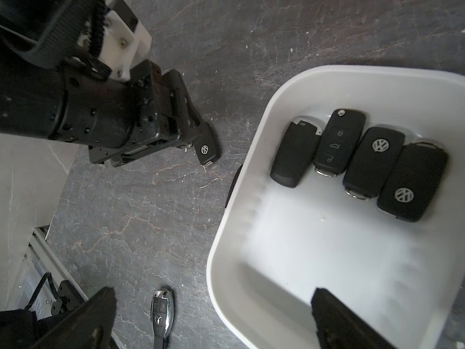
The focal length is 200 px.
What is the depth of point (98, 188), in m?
0.442
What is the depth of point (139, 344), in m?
0.312
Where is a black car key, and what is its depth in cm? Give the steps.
Pixel: (412, 182)
Opposite edges: (395, 216), (432, 144)
Size in the image = √((432 − 395)² + (216 − 144)²) = 81 px
Physical size ≈ 6.7 cm
Depth = focal length × physical size / size in the image = 200 × 6.7 / 81 = 16.5 cm
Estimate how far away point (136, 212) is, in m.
0.370
